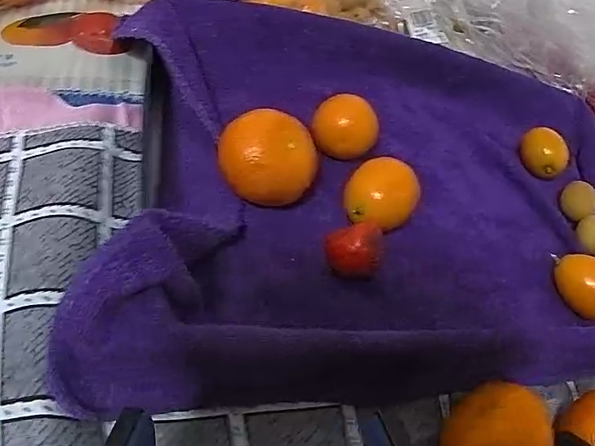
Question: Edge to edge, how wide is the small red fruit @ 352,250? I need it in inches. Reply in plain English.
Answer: The real width of the small red fruit @ 352,250 is roughly 0.9 in.

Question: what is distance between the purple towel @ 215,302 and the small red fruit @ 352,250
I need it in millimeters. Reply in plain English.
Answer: The estimated distance from the small red fruit @ 352,250 to the purple towel @ 215,302 is 55 mm.

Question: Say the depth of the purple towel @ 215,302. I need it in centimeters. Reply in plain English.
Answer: The purple towel @ 215,302 has a depth from the camera of 18.1 cm.

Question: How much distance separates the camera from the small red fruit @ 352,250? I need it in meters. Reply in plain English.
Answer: In camera coordinates, the small red fruit @ 352,250 has a depth of 0.190 m.

